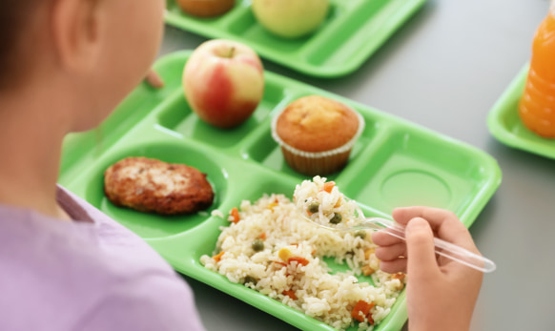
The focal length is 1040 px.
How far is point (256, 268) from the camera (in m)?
0.736
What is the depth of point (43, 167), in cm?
54.3
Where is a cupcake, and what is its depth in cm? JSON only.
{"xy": [317, 134], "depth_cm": 82.4}
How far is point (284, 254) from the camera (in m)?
0.744
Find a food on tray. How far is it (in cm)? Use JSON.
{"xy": [157, 186], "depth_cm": 80.7}
